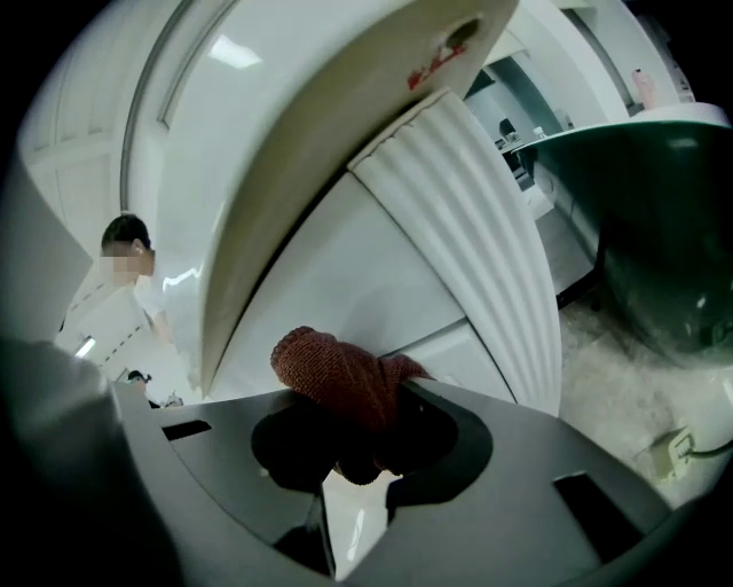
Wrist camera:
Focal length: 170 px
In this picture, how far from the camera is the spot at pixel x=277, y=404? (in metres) It's roughly 0.051 m from the lens.
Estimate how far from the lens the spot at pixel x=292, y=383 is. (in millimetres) That's 62 mm.
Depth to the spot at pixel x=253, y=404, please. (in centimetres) Depth: 4.7 cm.
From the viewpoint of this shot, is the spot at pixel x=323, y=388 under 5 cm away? No
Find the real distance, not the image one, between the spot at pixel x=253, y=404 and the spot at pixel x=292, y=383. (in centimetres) Roughly 1.8 cm.
